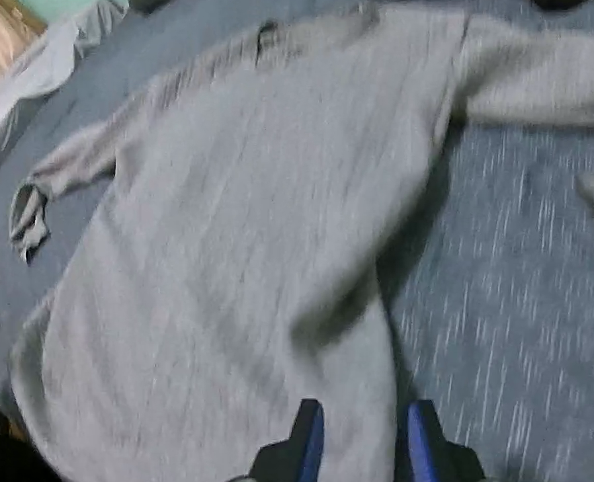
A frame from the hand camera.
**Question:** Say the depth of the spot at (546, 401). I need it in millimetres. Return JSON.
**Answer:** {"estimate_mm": 159}

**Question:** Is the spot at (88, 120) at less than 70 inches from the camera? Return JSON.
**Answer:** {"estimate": true}

